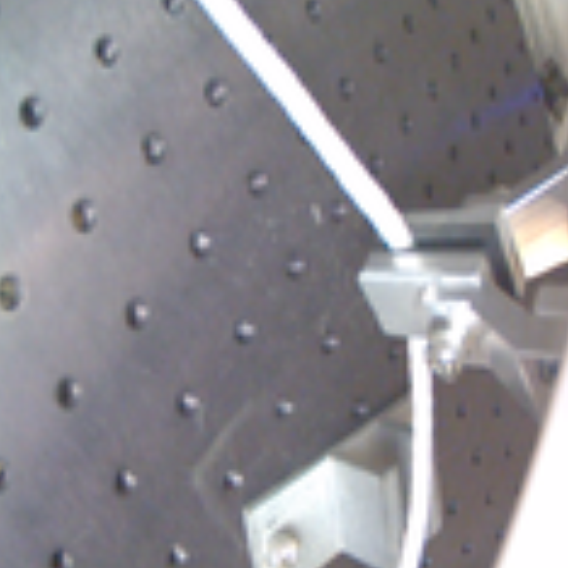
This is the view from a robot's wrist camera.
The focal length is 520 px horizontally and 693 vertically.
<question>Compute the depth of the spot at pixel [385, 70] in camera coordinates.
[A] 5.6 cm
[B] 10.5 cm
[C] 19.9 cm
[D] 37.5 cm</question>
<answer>[C] 19.9 cm</answer>
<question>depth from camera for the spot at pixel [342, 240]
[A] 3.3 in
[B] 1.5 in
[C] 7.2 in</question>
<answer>[C] 7.2 in</answer>
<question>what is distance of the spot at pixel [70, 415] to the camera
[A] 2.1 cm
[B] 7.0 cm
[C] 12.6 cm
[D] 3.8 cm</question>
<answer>[C] 12.6 cm</answer>
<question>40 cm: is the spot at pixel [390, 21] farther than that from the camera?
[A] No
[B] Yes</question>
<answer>[A] No</answer>
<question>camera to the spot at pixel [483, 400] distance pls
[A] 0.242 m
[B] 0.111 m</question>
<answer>[A] 0.242 m</answer>
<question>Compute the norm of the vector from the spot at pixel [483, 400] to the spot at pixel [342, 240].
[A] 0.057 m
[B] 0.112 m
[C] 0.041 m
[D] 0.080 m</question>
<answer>[B] 0.112 m</answer>
